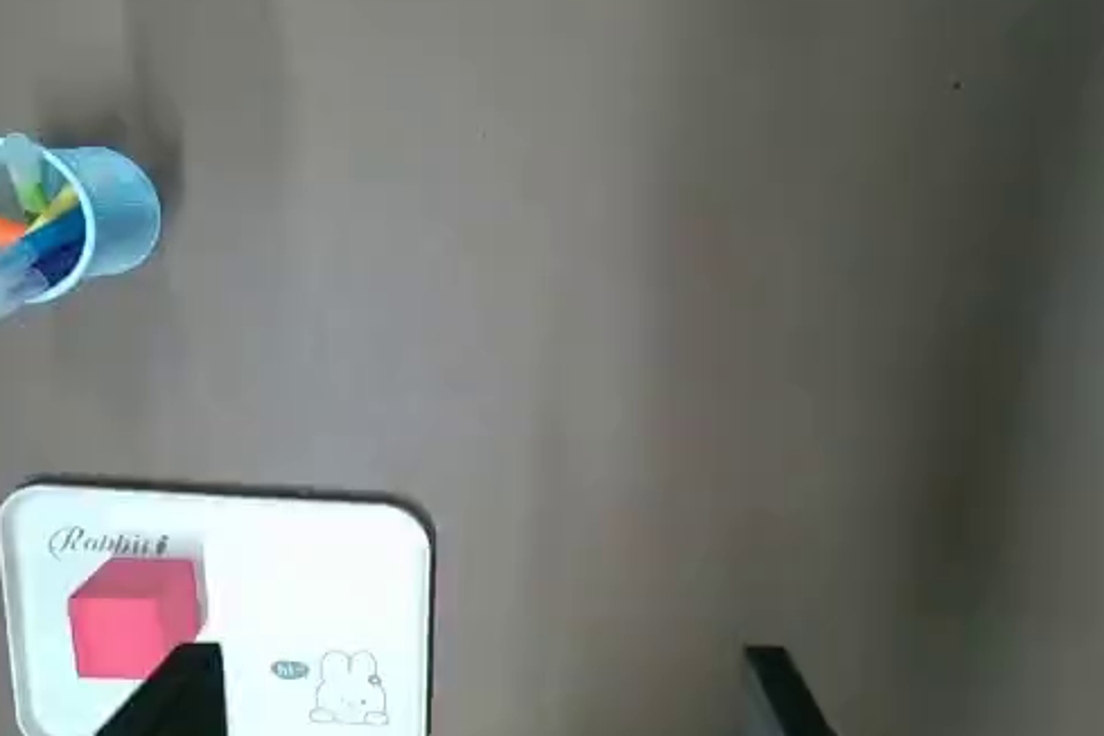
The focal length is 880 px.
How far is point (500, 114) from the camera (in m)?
0.556
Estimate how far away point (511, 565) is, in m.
0.628
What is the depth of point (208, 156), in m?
0.563
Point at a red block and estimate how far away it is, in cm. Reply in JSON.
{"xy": [136, 621], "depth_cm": 57.3}
